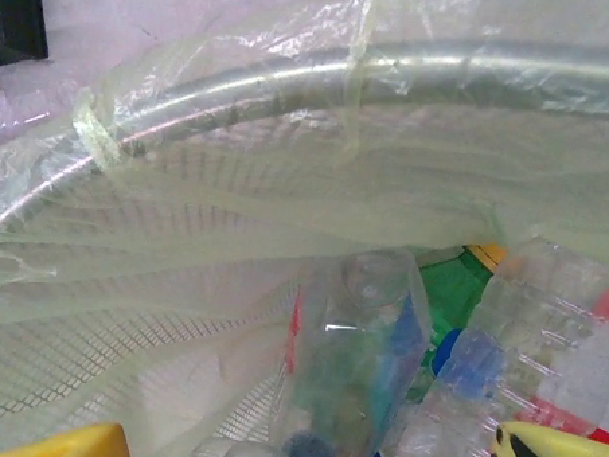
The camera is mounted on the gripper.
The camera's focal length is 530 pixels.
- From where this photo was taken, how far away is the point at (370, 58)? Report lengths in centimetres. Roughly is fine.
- Approximately 7 cm.
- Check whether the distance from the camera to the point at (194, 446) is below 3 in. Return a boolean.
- False
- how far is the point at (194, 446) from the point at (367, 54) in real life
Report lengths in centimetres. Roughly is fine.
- Approximately 19 cm.
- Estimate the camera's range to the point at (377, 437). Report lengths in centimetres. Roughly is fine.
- Approximately 24 cm.
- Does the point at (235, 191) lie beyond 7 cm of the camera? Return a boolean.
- True
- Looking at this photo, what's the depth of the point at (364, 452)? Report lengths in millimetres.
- Approximately 240 mm.
